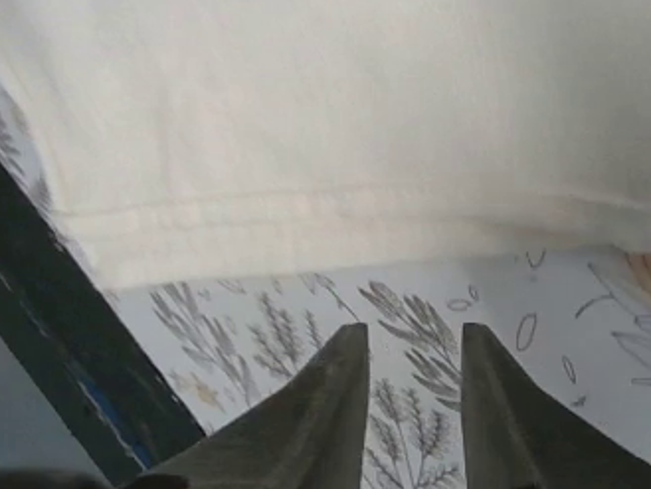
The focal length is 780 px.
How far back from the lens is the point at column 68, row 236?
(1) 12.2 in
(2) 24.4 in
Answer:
(1) 12.2 in
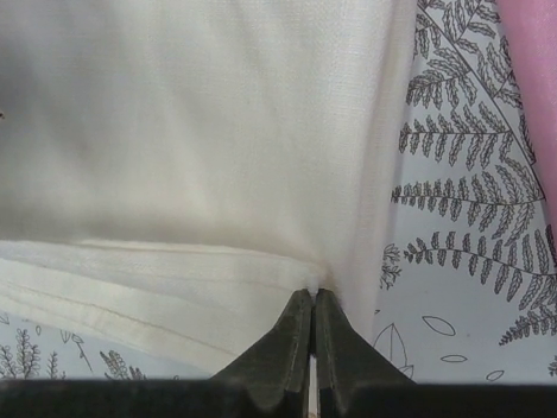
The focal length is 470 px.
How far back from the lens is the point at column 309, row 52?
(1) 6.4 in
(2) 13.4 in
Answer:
(1) 6.4 in
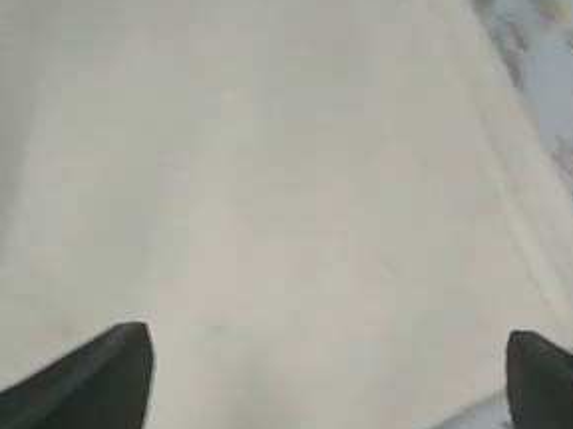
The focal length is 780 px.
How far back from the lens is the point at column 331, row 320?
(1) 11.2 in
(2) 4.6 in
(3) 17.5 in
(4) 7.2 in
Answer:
(1) 11.2 in
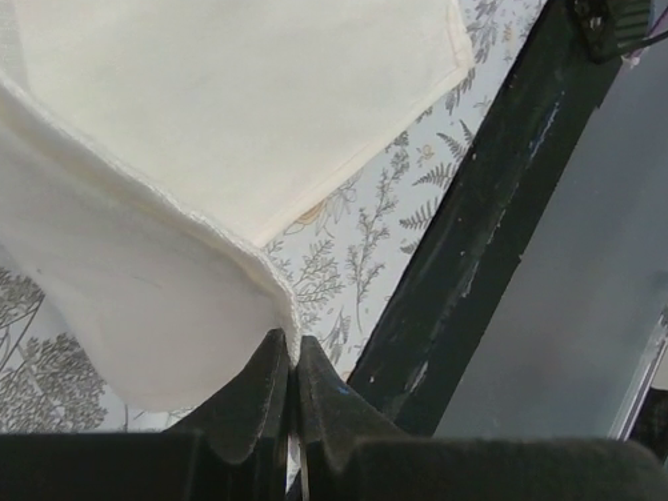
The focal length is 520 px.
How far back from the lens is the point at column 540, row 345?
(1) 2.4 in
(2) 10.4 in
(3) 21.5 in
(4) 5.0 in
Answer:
(3) 21.5 in
